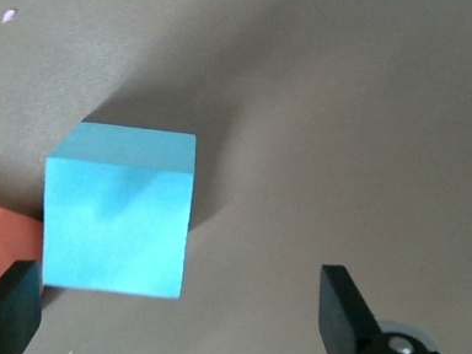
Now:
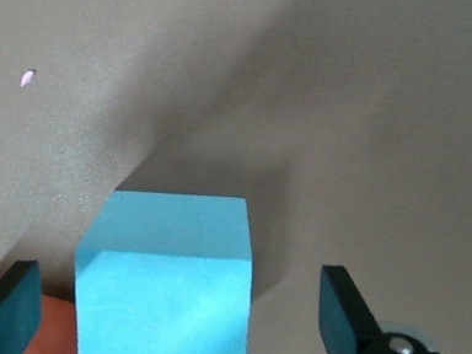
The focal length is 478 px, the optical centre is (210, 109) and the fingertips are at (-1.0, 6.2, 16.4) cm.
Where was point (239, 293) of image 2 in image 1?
[181, 202]
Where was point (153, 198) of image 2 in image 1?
[115, 130]
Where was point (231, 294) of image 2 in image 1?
[175, 202]
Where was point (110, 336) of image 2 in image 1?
[72, 233]
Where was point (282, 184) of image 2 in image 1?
[230, 126]
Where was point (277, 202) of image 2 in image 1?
[224, 140]
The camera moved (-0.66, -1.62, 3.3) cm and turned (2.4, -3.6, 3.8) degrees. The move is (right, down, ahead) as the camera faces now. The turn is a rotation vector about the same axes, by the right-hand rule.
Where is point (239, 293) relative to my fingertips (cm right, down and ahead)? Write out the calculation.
Match in image 1: (181, 202)
Lens distortion: small
With the camera's turn undone = (181, 202) rotated by (-2.4, 3.6, -3.8) degrees = (218, 224)
Parallax in y = 224 - 293 = -69 px
Pixels from centre = 224 - 109 = 115 px
Depth = (focal length * move down - pixels from centre * move ahead) / parallax = (478 * (-1.62) - 115 * 3.3) / (-69) = (-774.36 - 379.5) / (-69) = -1153.86 / (-69) = 16.7 cm
Right of the camera = (x - centre x) * depth / focal length = (239 - 210) * 16.7 / 478 = 1.0 cm
Down from the camera = (y - centre y) * depth / focal length = (293 - 109) * 16.7 / 478 = 6.4 cm
Offset = (right, down, depth) - fingertips = (1.0, 6.4, 16.7) - (-1.0, 6.2, 16.4) = (2.0, 0.2, 0.3) cm
Between the fingers? maybe
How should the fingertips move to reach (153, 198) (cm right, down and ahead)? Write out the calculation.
Match in image 1: (115, 130)
Lens distortion: small
With the camera's turn undone = (115, 130) rotated by (-2.4, 3.6, -3.8) degrees = (148, 155)
Parallax in y = 155 - 198 = -43 px
Pixels from centre = 155 - 109 = 46 px
Depth = (focal length * move down - pixels from centre * move ahead) / parallax = (478 * (-1.62) - 46 * 3.3) / (-43) = (-774.36 - 151.8) / (-43) = -926.16 / (-43) = 21.5 cm
Right of the camera = (x - centre x) * depth / focal length = (153 - 210) * 21.5 / 478 = -2.6 cm
Down from the camera = (y - centre y) * depth / focal length = (198 - 109) * 21.5 / 478 = 4.0 cm
Offset = (right, down, depth) - fingertips = (-2.6, 4.0, 21.5) - (-1.0, 6.2, 16.4) = (-1.6, -2.2, 5.1) cm
Between the fingers? no
